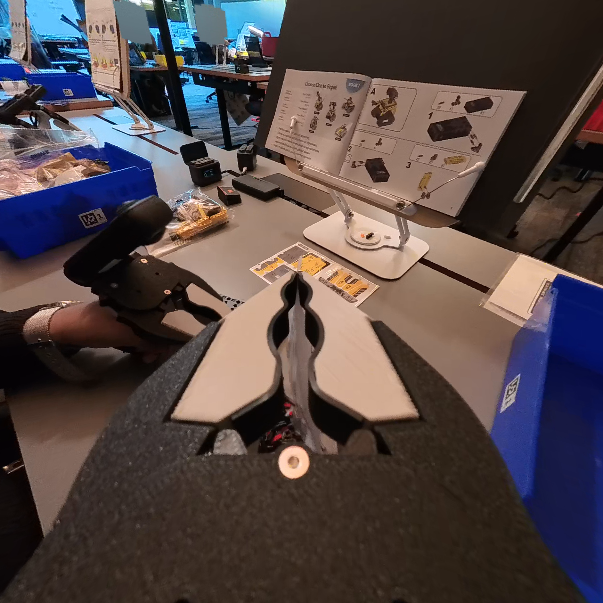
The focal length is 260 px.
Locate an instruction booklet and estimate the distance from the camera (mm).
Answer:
(394, 131), 344 mm

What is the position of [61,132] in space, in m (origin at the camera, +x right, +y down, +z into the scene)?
(-0.523, -0.366, 0.560)

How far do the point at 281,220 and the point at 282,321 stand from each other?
1.720 feet

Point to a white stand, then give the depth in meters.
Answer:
[367, 245], 0.514 meters

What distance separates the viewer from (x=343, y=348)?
8.5cm

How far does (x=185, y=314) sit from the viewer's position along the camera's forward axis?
263 mm

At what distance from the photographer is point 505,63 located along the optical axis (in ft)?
0.87

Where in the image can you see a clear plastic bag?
(299,344)

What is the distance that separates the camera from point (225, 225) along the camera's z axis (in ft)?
1.86

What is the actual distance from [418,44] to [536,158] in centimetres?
19.8

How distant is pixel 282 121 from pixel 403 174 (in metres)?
0.26

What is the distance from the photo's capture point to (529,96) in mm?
258

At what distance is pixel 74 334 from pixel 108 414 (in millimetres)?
93

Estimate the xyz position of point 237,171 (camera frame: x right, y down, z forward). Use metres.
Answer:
(-0.196, -0.399, 0.795)

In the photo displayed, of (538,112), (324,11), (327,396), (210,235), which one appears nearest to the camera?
(327,396)

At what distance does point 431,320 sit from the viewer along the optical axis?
1.275ft

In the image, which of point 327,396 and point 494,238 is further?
point 494,238

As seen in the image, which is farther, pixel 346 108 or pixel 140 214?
pixel 346 108

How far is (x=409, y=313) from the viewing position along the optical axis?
0.40 meters

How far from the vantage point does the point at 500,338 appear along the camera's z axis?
369 mm
